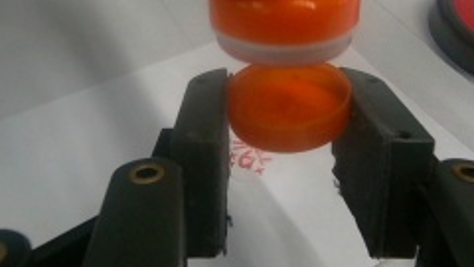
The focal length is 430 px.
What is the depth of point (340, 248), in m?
0.127
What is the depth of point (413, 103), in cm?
16.5
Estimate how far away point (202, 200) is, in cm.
6.9
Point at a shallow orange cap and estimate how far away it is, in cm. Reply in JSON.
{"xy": [287, 101], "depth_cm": 7.5}
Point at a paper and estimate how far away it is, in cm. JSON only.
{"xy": [52, 153], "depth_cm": 14.5}
